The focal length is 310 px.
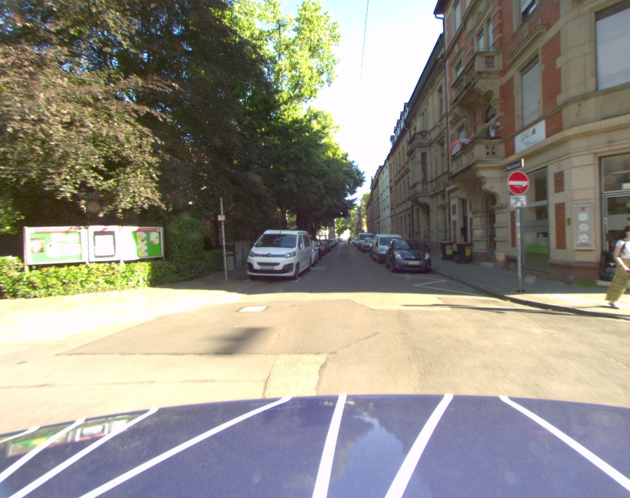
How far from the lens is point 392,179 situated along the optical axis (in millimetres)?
38347

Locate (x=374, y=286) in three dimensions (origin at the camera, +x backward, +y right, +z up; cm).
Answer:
(-1008, 200, -122)

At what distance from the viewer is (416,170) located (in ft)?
71.7

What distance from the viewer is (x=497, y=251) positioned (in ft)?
39.8

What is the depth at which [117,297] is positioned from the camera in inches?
401

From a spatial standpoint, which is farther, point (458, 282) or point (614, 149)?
point (458, 282)

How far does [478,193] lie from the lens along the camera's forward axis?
13.6 meters

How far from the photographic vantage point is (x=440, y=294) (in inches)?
339

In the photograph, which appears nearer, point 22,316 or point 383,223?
point 22,316

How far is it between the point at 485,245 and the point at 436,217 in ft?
24.5

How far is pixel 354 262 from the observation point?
19877mm

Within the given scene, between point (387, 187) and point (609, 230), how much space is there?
38.1 meters

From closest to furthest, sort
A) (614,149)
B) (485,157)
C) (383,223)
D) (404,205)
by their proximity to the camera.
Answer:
(614,149) → (485,157) → (404,205) → (383,223)

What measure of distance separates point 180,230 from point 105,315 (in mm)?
4101

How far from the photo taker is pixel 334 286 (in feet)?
35.2

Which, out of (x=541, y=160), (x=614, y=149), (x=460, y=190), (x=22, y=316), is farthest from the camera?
(x=460, y=190)

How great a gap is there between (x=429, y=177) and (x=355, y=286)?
47.7 feet

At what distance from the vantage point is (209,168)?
12.8 metres

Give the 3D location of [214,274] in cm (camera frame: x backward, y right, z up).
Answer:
(-1408, -422, -106)

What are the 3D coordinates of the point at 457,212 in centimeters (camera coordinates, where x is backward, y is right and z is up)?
(-1669, 801, 200)

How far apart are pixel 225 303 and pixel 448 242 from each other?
12906 mm

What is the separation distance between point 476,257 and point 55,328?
1477cm

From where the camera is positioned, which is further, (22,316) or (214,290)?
(214,290)
